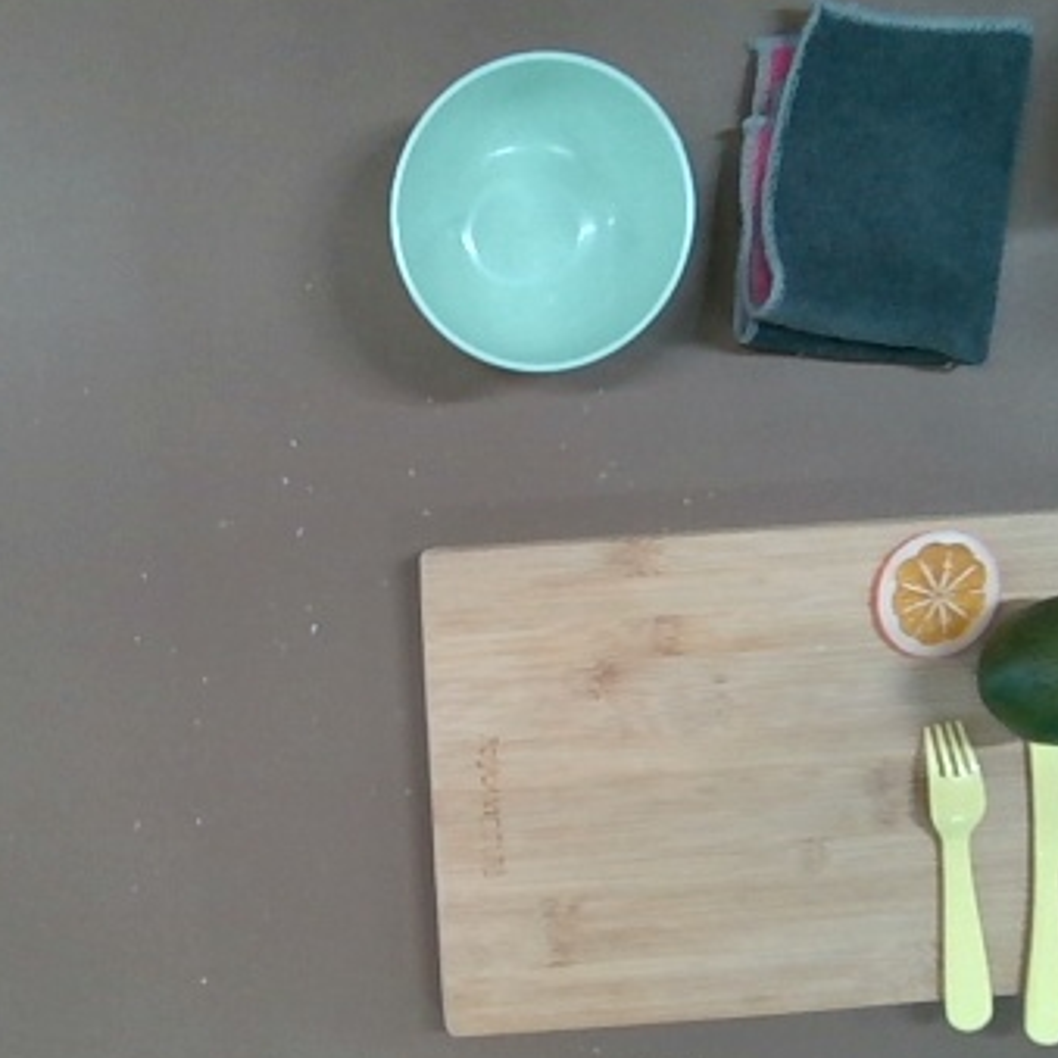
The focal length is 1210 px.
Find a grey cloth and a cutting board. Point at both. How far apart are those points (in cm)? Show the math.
Grey cloth: pixel (884, 179), depth ≈ 50.2 cm
Cutting board: pixel (784, 763), depth ≈ 56.1 cm
Difference across the image ≈ 25.0 cm
Depth difference = 56.1 - 50.2 = 5.9 cm
Distance = √(difference across the image² + depth difference²) = √(25.0² + 5.9²) = 25.7 cm
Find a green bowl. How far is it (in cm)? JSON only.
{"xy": [547, 207], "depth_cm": 50.8}
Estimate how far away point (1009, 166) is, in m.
0.507
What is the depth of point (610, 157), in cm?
48.9
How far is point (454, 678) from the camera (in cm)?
54.9
